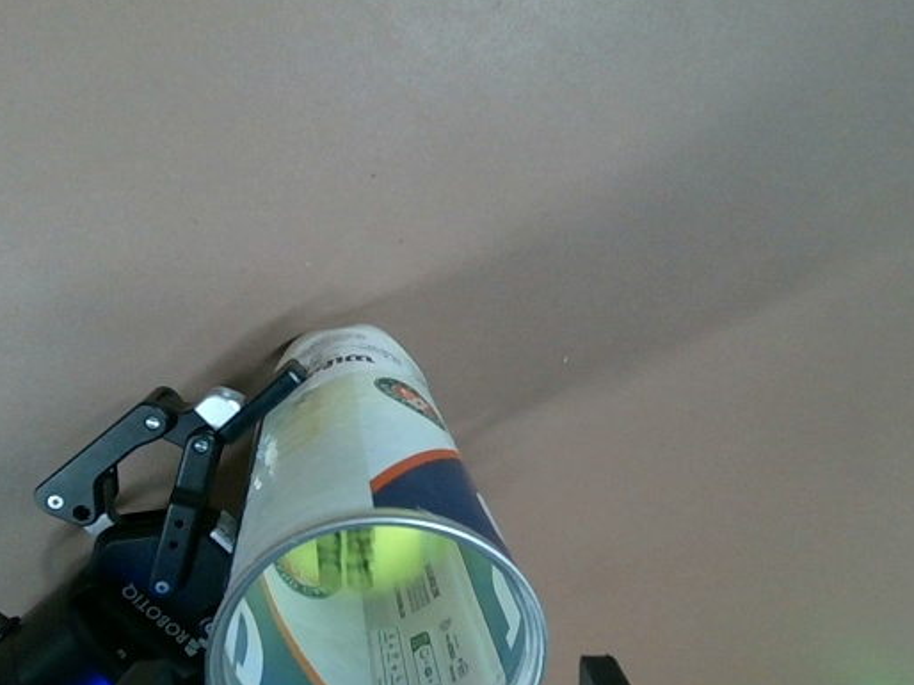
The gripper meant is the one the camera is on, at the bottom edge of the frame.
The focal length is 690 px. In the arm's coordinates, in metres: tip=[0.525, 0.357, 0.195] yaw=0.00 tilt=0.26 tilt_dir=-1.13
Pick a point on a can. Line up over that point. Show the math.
Can: at (377, 648)
Spot straight below the gripper: (364, 533)
Error right in the image ≈ 0.001 m
Error up in the image ≈ -0.020 m
Image right, in the arm's axes = (cos(yaw), sin(yaw)) = (cos(0.00), sin(0.00)) = (1.000, 0.000)
Image up, in the arm's axes = (-sin(yaw), cos(yaw)) = (0.000, 1.000)
Move = error right * image right + error up * image up = 0.001 * (1.000, 0.000) + (-0.020) * (0.000, 1.000) = (0.001, -0.020) m
New position = tip + move = (0.525, 0.357) + (0.001, -0.020) = (0.526, 0.337) m
Length of the move = sqrt(0.001^2 + (-0.020)^2) = 0.02002 m
Lined up already (within 0.02 m)? 0.02002 >= 0.02, so no
